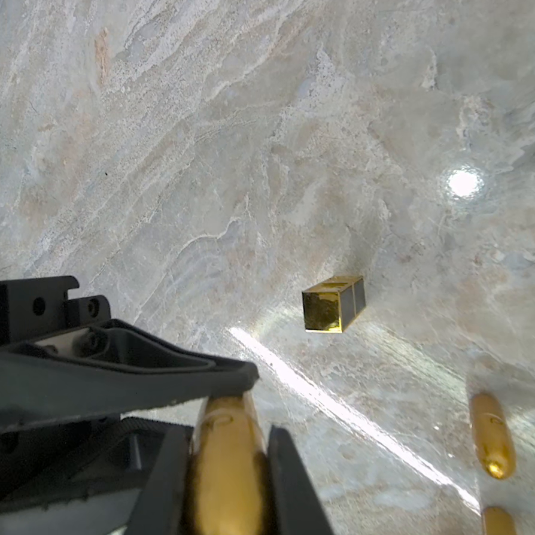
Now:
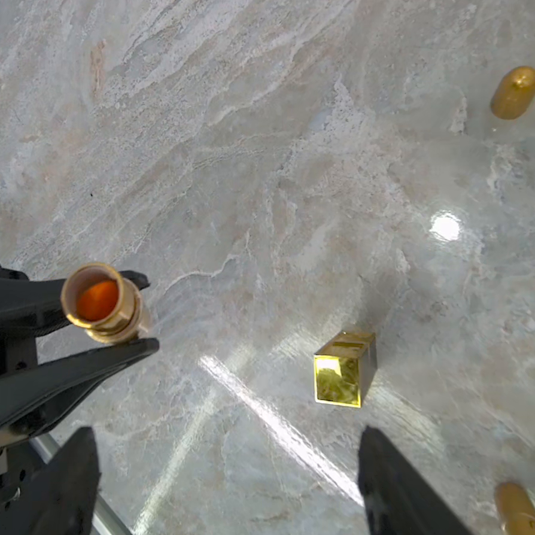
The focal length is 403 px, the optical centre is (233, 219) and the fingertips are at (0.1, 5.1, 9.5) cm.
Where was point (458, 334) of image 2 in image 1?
[435, 270]
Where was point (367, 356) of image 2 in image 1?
[350, 293]
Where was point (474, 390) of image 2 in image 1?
[450, 317]
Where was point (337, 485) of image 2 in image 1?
[335, 409]
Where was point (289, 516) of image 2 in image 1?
[297, 438]
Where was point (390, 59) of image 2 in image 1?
[366, 24]
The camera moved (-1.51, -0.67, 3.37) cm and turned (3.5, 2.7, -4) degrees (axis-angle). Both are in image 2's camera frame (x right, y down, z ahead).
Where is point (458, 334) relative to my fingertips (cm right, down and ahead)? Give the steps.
Same point in image 1: (435, 270)
Lens distortion: small
With the camera's turn undone = (435, 270) rotated by (-3.5, -2.7, 4) degrees = (409, 307)
Disparity in x = 409 - 458 = -49 px
Pixels from centre = 409 - 233 = 176 px
Depth = (focal length * move right - pixels from centre * move ahead) / disparity = (403 * (-1.51) - 176 * 3.37) / (-49) = (-608.53 - 593.12) / (-49) = -1201.65 / (-49) = 24.5 cm
Right of the camera: about 13.8 cm
Down from the camera: about 6.6 cm
From the fingertips = (right, down, depth) - fingertips = (13.8, 6.6, 24.5) - (0.1, 5.1, 9.5) = (13.7, 1.5, 15.0) cm
Is that point where the fingertips would close? no
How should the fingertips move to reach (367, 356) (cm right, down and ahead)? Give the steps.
Same point in image 1: (350, 293)
Lens distortion: small
With the camera's turn undone = (350, 293) rotated by (-3.5, -2.7, 4) degrees = (325, 325)
Disparity in x = 325 - 367 = -42 px
Pixels from centre = 325 - 233 = 92 px
Depth = (focal length * move right - pixels from centre * move ahead) / disparity = (403 * (-1.51) - 92 * 3.37) / (-42) = (-608.53 - 310.04) / (-42) = -918.57 / (-42) = 21.9 cm
Right of the camera: about 7.3 cm
Down from the camera: about 7.0 cm
From the fingertips = (right, down, depth) - fingertips = (7.3, 7.0, 21.9) - (0.1, 5.1, 9.5) = (7.2, 1.9, 12.4) cm
Is that point where the fingertips would close? no
